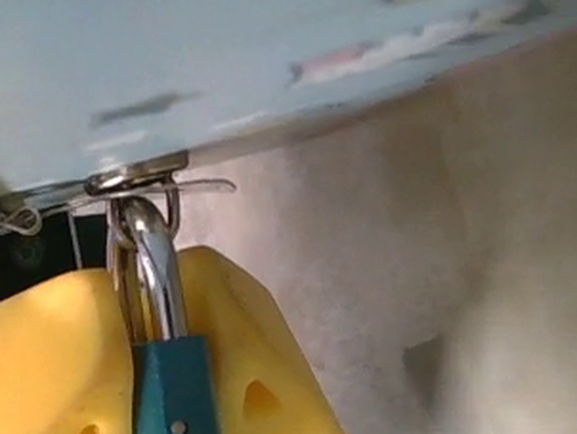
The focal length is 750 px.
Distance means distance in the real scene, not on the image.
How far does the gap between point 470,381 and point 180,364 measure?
0.058 metres

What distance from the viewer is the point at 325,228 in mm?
167

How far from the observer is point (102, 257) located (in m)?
0.180

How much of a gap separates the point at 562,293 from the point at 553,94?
2.4 centimetres

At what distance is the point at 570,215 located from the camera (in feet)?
0.292

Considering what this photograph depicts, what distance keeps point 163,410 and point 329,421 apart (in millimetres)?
28

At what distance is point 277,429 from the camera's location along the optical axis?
3.66 inches

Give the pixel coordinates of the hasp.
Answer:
(142, 188)

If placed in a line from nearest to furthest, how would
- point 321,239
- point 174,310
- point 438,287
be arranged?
point 174,310 → point 438,287 → point 321,239

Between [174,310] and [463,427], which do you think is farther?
[463,427]

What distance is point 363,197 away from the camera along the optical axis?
0.143m

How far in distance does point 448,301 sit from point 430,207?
0.050 ft

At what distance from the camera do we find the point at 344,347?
176mm

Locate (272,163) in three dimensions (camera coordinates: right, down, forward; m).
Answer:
(-0.004, -0.013, 0.193)

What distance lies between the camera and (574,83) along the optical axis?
8.4 centimetres

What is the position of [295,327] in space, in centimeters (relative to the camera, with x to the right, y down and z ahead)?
(0.2, 3.2, 21.3)

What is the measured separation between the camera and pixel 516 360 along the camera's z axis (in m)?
0.107

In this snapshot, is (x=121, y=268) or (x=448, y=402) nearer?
(x=121, y=268)
